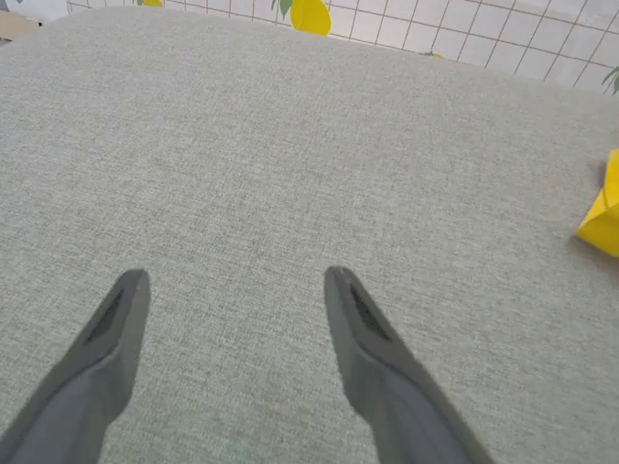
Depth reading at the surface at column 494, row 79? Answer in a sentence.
From the lens, the surface at column 494, row 79 is about 15 inches away.
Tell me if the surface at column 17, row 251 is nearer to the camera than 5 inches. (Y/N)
N
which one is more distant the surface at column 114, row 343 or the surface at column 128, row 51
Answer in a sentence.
Out of the surface at column 114, row 343 and the surface at column 128, row 51, the one further from the camera is the surface at column 128, row 51.
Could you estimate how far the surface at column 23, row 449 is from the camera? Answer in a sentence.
Relative to the camera, the surface at column 23, row 449 sits at a depth of 2 inches.
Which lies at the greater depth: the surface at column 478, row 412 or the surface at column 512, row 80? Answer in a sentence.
Out of the surface at column 478, row 412 and the surface at column 512, row 80, the one further from the camera is the surface at column 512, row 80.
